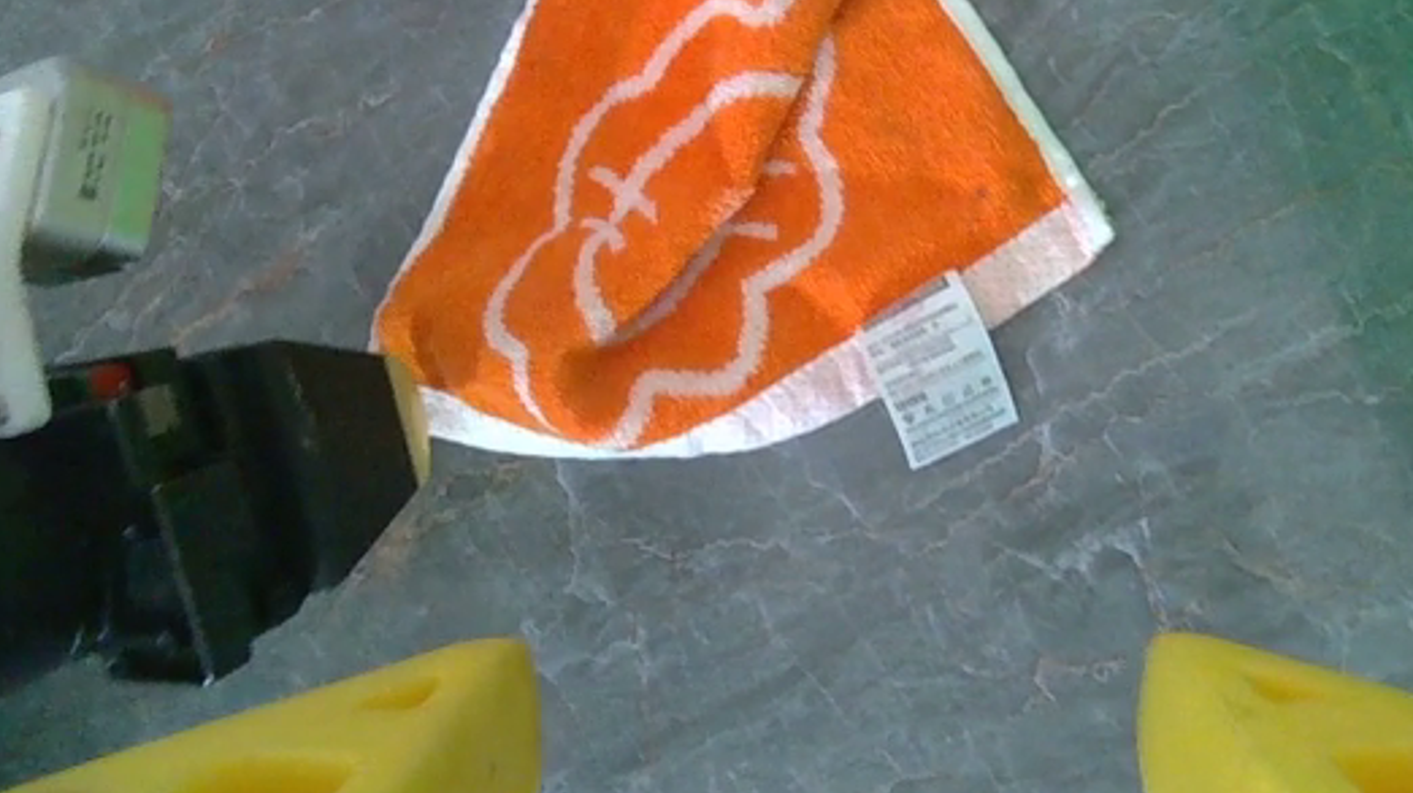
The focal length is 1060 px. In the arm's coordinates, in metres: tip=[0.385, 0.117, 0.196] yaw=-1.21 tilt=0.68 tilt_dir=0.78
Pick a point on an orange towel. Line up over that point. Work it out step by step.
Orange towel: at (753, 123)
Going straight down, the gripper lands at: (1066, 542)
Gap right in the picture: about -0.074 m
Gap up in the picture: about 0.107 m
Picture right, in the arm's axes = (cos(yaw), sin(yaw)) = (cos(-1.21), sin(-1.21)) = (0.353, -0.936)
Picture up, in the arm's axes = (-sin(yaw), cos(yaw)) = (0.936, 0.353)
Move = gap right * picture right + gap up * picture up = -0.074 * (0.353, -0.936) + 0.107 * (0.936, 0.353) = (0.074, 0.107) m
Goal = tip + move = (0.385, 0.117) + (0.074, 0.107) = (0.459, 0.224) m
Distance to move = sqrt(0.074^2 + 0.107^2) = 0.130 m
Lined up before moving (within 0.02 m)? 0.130 >= 0.02, so no
